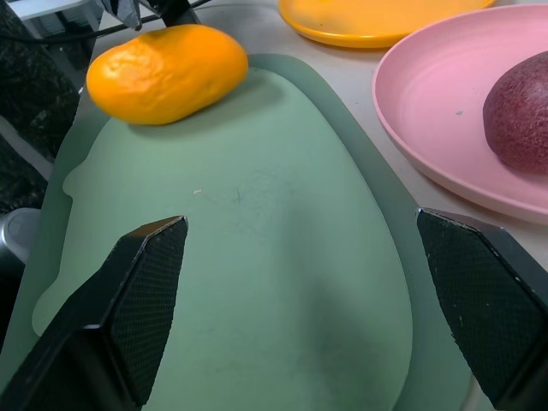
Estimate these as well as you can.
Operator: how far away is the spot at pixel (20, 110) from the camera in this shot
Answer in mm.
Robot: Approx. 687 mm.
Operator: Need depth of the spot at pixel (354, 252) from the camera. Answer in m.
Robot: Approx. 0.161 m.
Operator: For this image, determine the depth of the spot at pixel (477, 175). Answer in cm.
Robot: Approx. 17.7 cm.
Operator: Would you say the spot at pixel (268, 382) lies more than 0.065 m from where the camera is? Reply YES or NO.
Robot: YES.
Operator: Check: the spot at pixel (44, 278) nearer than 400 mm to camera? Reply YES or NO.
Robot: YES.
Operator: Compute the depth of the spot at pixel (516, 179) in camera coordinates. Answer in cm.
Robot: Approx. 17.2 cm.
